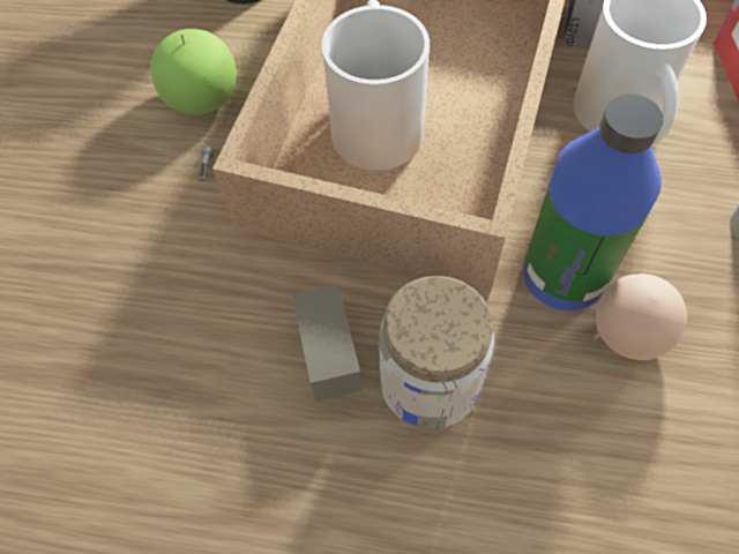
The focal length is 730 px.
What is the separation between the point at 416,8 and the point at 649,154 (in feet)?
1.103

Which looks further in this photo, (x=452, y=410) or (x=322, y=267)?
(x=322, y=267)

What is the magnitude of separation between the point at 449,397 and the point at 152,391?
207 mm

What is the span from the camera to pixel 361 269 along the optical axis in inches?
21.22

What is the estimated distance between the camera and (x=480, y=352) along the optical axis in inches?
15.81

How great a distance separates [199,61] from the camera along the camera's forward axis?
563 millimetres

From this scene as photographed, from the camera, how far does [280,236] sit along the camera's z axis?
548 millimetres

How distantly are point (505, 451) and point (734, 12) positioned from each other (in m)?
0.412

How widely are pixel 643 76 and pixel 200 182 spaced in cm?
34.3

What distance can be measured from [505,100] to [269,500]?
0.368 meters

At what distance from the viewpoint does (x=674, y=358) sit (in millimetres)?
500

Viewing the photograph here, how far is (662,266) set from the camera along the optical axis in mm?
535

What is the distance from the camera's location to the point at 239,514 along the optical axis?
18.01 inches

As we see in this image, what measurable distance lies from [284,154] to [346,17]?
4.69 inches

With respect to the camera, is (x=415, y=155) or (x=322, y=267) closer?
(x=322, y=267)

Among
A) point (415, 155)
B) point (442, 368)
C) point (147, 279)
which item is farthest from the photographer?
point (415, 155)

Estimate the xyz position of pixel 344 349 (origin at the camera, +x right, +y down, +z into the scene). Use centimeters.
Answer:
(-1.6, 4.6, 47.0)

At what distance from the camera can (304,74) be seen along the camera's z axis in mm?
600

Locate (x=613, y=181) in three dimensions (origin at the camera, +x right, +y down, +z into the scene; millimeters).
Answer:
(134, -52, 402)

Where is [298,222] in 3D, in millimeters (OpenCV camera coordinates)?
(-51, -39, 522)

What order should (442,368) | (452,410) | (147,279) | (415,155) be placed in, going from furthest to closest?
(415,155) > (147,279) > (452,410) > (442,368)

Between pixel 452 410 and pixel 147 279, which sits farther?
pixel 147 279

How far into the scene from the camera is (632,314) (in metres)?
0.460
